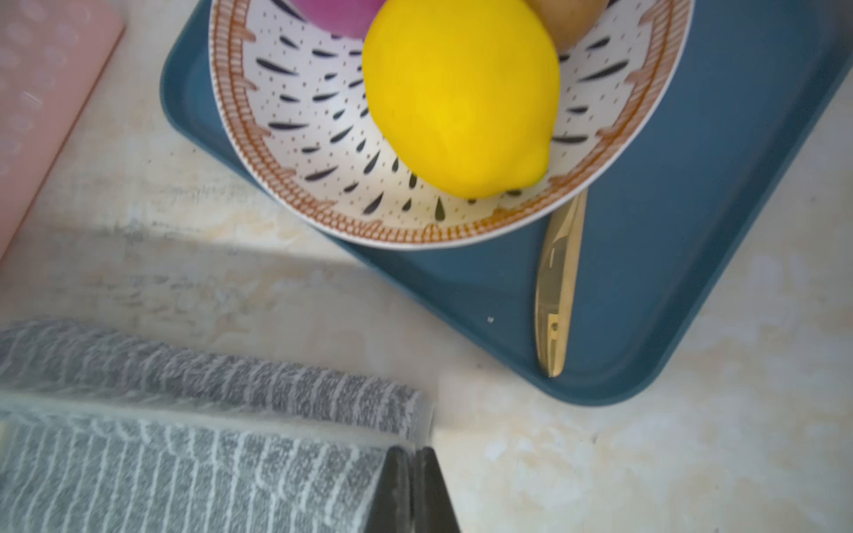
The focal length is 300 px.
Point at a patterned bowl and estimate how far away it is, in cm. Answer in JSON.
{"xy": [286, 153], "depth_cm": 14.8}
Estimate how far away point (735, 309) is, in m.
0.14
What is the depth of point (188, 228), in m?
0.18
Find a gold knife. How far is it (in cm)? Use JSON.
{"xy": [558, 285], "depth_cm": 14.1}
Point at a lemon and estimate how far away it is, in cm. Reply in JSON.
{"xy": [461, 97], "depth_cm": 9.9}
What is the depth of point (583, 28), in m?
0.12
